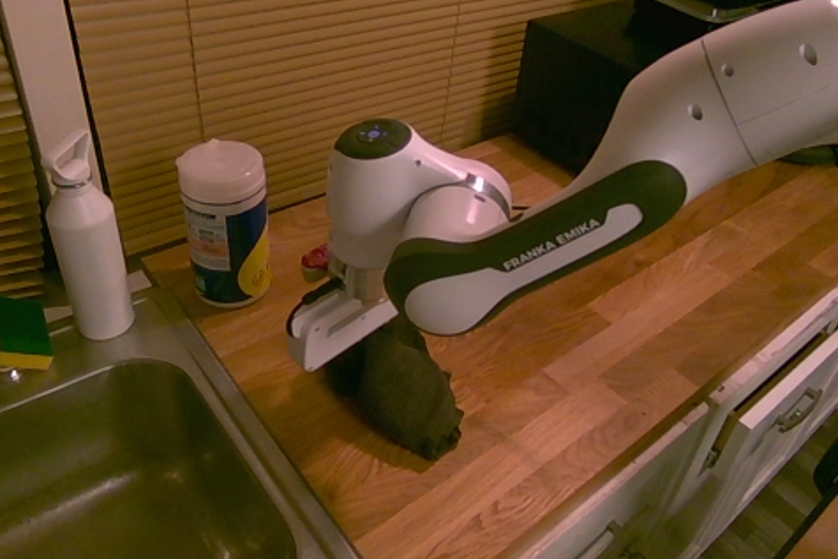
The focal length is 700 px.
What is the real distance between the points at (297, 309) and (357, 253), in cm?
8.4
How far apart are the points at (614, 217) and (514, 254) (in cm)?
8.1
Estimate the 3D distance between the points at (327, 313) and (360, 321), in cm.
6.1
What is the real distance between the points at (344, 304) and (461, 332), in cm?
16.4
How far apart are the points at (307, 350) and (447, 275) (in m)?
0.22
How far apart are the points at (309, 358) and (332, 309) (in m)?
0.06
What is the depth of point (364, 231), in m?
0.66
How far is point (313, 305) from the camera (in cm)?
70.8
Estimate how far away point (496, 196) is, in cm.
64.8
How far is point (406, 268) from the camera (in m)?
0.58
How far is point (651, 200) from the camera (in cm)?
51.8
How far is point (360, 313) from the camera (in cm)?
75.3
